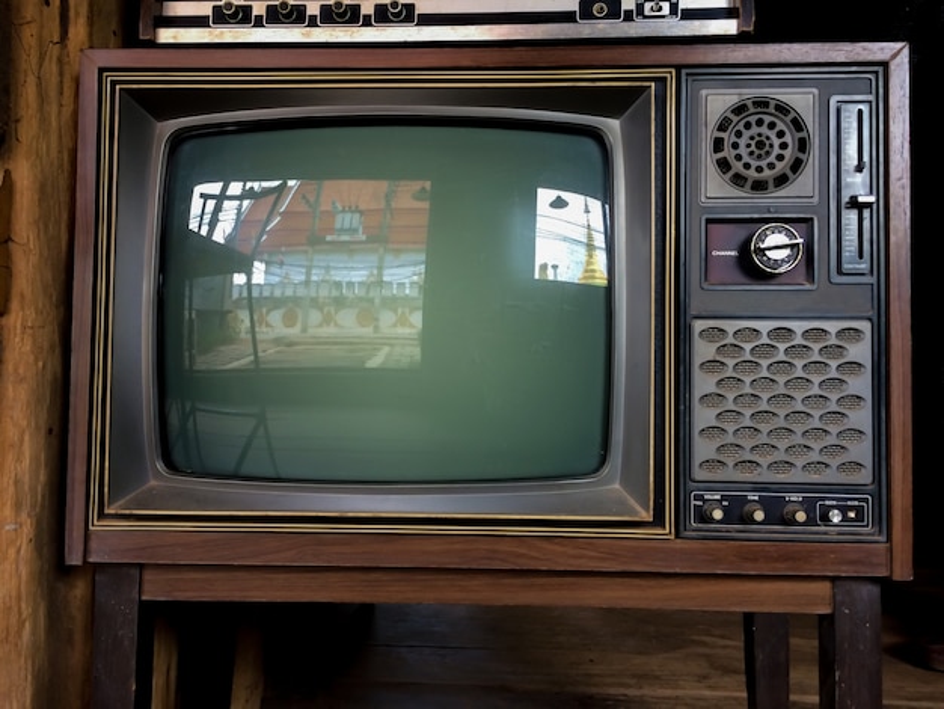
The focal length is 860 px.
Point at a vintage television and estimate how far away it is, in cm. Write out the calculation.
Position in the image: (495, 309)
Endpoints: (73, 303), (905, 309)
Apparent span = √((905 − 73)² + (309 − 303)²) = 832 px
Actual span ≈ 69.3 cm
Depth = focal length × actual span / apparent span = 860 × 69.3 / 832 = 71.6 cm
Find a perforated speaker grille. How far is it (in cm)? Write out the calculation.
Position in the image: (781, 402)
Endpoints: (691, 391), (870, 409)
Apparent span = √((870 − 691)² + (409 − 391)²) = 180 px
Actual span ≈ 14.5 cm
Depth = focal length × actual span / apparent span = 860 × 14.5 / 180 = 69.3 cm
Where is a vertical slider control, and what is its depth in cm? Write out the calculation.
Position in the image: (855, 189)
Endpoints: (855, 101), (855, 275)
Apparent span = 275 − 101 = 174 px
Actual span ≈ 13.9 cm
Depth = focal length × actual span / apparent span = 860 × 13.9 / 174 = 68.7 cm
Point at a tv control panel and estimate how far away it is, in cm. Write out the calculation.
Position in the image: (783, 303)
Endpoints: (783, 534), (787, 73)
Apparent span = √((787 − 783)² + (534 − 73)²) = 461 px
Actual span ≈ 37.1 cm
Depth = focal length × actual span / apparent span = 860 × 37.1 / 461 = 69.2 cm
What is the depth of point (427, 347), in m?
0.72
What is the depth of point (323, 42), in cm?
73.9
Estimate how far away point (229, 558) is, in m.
0.71
